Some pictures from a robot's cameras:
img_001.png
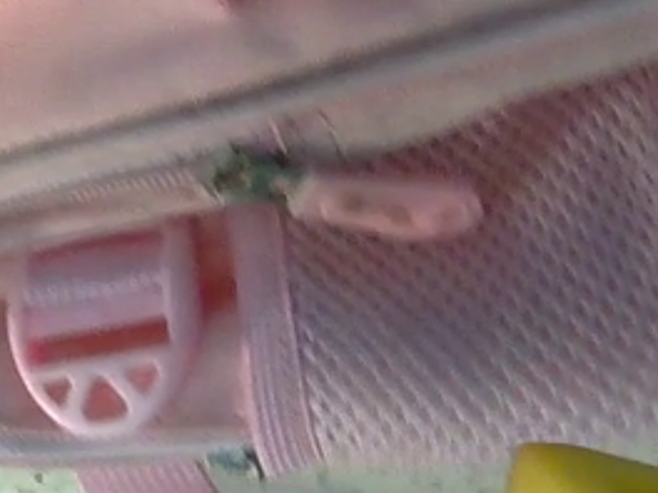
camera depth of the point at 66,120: 148 mm.
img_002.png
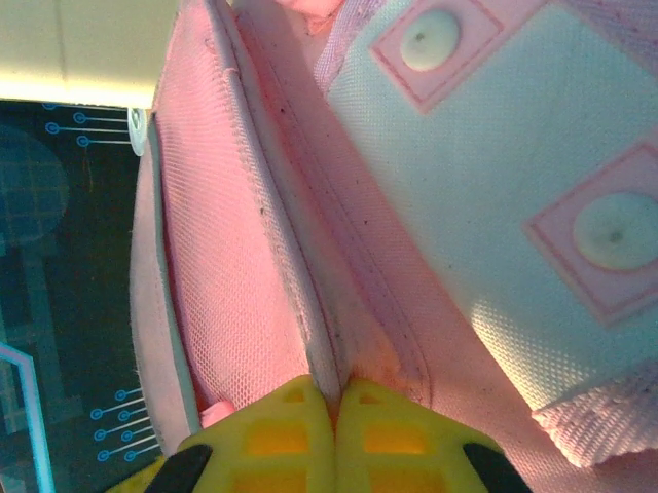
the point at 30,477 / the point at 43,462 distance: 23 mm.
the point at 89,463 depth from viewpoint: 660 mm.
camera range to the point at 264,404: 77 mm.
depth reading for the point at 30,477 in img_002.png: 613 mm.
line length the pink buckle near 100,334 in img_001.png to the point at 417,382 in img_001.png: 52 mm.
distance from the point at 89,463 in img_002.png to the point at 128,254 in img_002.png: 353 mm.
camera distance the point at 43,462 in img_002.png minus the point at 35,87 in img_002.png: 311 mm.
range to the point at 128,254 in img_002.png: 694 mm.
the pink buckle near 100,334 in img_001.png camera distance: 162 mm.
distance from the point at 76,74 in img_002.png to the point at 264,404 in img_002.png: 354 mm.
